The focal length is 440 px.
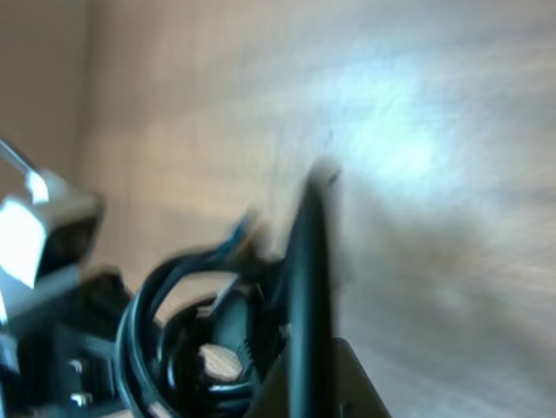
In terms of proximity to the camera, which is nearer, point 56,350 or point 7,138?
point 56,350

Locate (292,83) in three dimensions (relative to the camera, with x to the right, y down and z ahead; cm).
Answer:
(1.6, -12.1, 42.3)

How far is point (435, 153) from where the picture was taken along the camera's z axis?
0.30 m

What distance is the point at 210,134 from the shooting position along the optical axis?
0.53 m

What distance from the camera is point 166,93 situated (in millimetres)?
621

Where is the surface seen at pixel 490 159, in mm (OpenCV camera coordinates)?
(139, -32, 275)

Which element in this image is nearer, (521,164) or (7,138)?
(521,164)

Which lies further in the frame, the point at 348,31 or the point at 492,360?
the point at 348,31

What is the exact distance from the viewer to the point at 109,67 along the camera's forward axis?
2.583 ft

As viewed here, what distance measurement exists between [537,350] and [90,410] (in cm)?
25.7

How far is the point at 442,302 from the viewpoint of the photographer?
0.30m

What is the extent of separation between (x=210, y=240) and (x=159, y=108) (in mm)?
228

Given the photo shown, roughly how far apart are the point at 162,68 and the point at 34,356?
48.0cm

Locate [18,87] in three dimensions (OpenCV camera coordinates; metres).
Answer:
(-0.472, -0.223, 0.845)

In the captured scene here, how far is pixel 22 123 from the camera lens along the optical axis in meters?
0.86

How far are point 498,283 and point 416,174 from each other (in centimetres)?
9.5

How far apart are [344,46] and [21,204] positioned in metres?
0.27

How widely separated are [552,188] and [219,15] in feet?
1.39

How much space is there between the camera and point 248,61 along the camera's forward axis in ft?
1.57

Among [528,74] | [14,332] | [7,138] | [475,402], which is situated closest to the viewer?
[14,332]

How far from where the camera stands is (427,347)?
308 mm

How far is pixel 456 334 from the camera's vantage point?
29.2 centimetres

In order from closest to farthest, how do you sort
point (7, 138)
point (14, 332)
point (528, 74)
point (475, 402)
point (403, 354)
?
point (14, 332) < point (528, 74) < point (475, 402) < point (403, 354) < point (7, 138)
